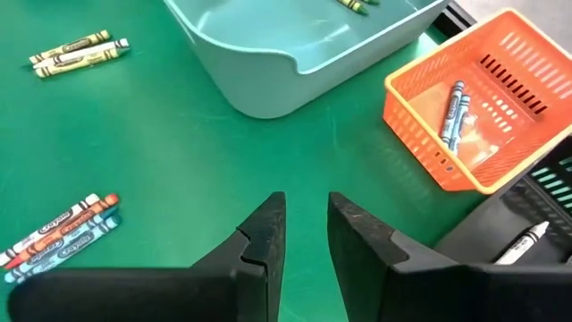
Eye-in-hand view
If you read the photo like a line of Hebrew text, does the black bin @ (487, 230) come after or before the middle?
before
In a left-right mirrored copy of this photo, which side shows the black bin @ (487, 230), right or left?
left
